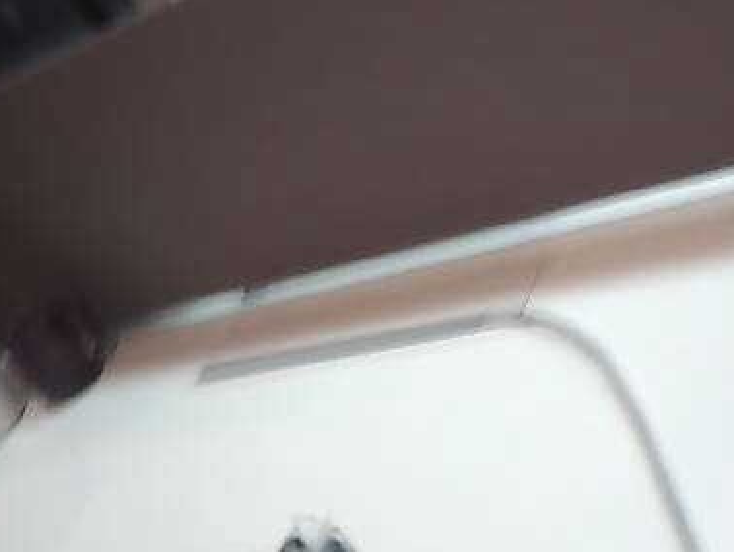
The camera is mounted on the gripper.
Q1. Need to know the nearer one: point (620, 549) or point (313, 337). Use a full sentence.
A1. Out of point (620, 549) and point (313, 337), closest to the camera is point (620, 549).

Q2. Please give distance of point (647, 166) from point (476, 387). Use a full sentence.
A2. A string stretched from point (647, 166) to point (476, 387) would measure 9.2 inches.

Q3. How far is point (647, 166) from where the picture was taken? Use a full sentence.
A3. The camera is separated from point (647, 166) by 27.6 inches.

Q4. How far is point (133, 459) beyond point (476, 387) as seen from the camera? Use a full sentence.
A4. Subtracting the depth of point (476, 387) from that of point (133, 459) gives 6.7 inches.

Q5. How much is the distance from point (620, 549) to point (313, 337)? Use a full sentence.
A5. The straight-line distance between point (620, 549) and point (313, 337) is 16.8 inches.

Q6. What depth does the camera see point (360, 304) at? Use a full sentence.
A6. From the lens, point (360, 304) is about 33.5 inches away.

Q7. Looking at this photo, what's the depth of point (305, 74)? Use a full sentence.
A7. The distance between the camera and point (305, 74) comes out to 30.3 inches.

